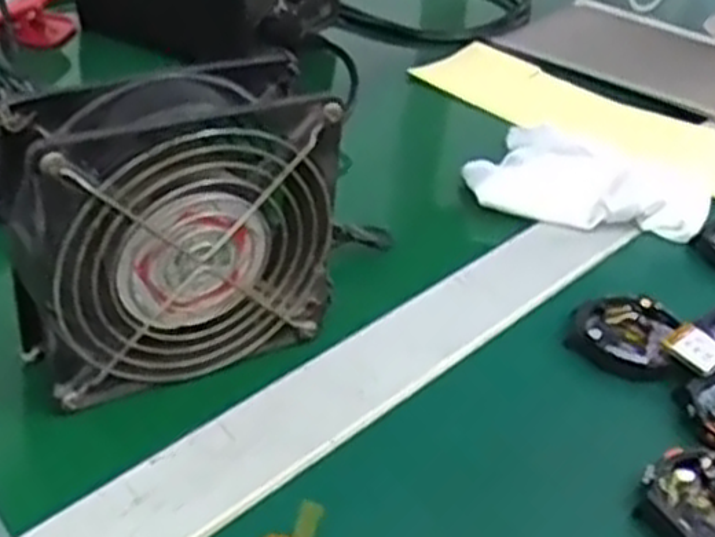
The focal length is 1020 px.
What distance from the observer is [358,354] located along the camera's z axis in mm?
437

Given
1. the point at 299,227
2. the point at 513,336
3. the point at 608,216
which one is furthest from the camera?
the point at 608,216

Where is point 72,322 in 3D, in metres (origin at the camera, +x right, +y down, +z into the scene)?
(-0.106, 0.020, 0.378)

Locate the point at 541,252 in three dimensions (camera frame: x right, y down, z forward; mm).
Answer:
(94, -8, 522)

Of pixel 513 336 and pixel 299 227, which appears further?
pixel 513 336

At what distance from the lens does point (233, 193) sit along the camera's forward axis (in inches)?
15.21

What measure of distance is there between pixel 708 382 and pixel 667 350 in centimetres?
2.2

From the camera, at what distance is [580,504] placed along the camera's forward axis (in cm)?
39.1

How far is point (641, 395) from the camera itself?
1.413 ft

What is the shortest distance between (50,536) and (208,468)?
60mm

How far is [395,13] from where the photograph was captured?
44.80 inches

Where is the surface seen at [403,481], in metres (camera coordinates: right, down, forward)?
(0.017, 0.081, 0.386)

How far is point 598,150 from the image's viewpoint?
56.5cm

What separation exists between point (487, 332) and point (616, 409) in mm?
66

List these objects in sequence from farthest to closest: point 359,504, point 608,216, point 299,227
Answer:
point 608,216, point 299,227, point 359,504

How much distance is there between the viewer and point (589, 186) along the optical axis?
1.790ft

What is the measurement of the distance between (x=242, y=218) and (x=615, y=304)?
0.608 feet

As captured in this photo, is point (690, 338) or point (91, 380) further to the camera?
point (690, 338)

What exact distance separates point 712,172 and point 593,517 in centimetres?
35.5

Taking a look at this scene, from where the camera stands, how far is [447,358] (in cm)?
43.9

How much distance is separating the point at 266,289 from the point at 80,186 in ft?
0.340

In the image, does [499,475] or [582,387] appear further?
[582,387]

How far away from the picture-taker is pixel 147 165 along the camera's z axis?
0.361 metres
